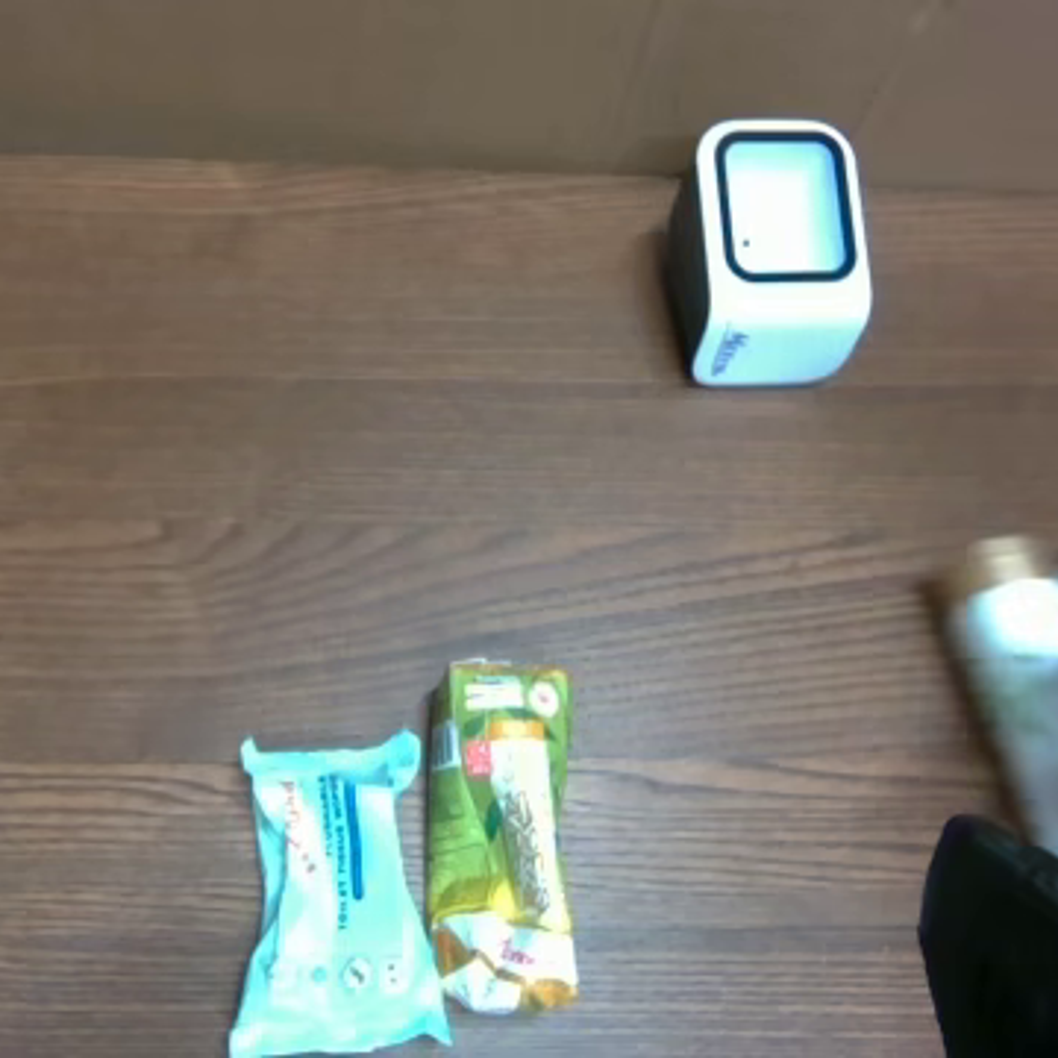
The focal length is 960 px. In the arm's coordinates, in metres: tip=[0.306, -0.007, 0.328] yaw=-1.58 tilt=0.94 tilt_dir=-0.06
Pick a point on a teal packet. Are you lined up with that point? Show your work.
Teal packet: pixel (339, 997)
Spot straight below the gripper: (339, 986)
Error right in the picture: about 0.000 m
Error up in the picture: about -0.004 m
Picture right, in the arm's axes = (cos(yaw), sin(yaw)) = (cos(-1.58), sin(-1.58)) = (-0.009, -1.000)
Picture up, in the arm's axes = (-sin(yaw), cos(yaw)) = (1.000, -0.009)
Move = error right * picture right + error up * picture up = 0.000 * (-0.009, -1.000) + (-0.004) * (1.000, -0.009) = (-0.004, 0.000) m
New position = tip + move = (0.306, -0.007) + (-0.004, 0.000) = (0.302, -0.007) m
Length of the move = sqrt((-0.004)^2 + 0.000^2) = 0.004 m
Lined up (within 0.02 m)? 0.004 < 0.02, so yes
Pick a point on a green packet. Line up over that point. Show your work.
Green packet: pixel (504, 703)
Spot straight below the gripper: (339, 986)
Error right in the picture: about 0.063 m
Error up in the picture: about 0.108 m
Picture right, in the arm's axes = (cos(yaw), sin(yaw)) = (cos(-1.58), sin(-1.58)) = (-0.009, -1.000)
Picture up, in the arm's axes = (-sin(yaw), cos(yaw)) = (1.000, -0.009)
Move = error right * picture right + error up * picture up = 0.063 * (-0.009, -1.000) + 0.108 * (1.000, -0.009) = (0.107, -0.064) m
New position = tip + move = (0.306, -0.007) + (0.107, -0.064) = (0.413, -0.071) m
Length of the move = sqrt(0.107^2 + (-0.064)^2) = 0.125 m
Lined up before the move (within 0.02 m)? 0.125 >= 0.02, so no
